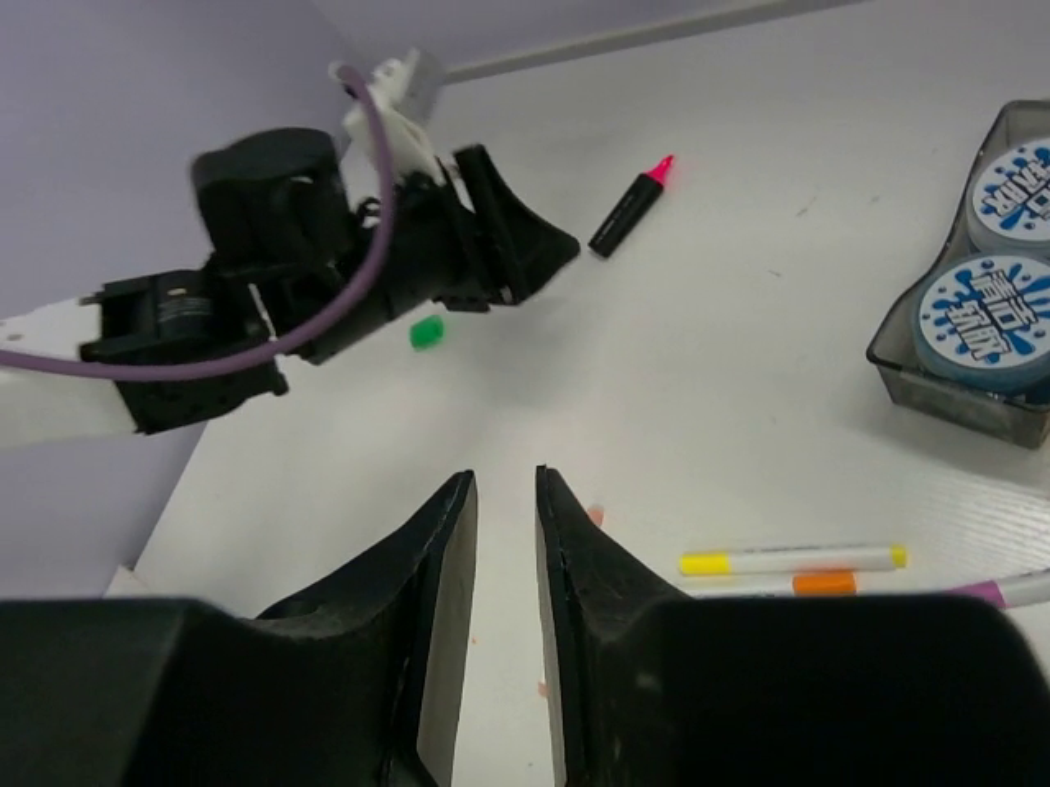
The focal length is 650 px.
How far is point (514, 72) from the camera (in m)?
0.730
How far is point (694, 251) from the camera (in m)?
0.487
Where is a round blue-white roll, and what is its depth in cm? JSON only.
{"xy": [981, 312], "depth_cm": 29.1}
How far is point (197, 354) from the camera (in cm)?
31.6
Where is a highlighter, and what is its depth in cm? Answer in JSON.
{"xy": [647, 189], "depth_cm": 52.0}
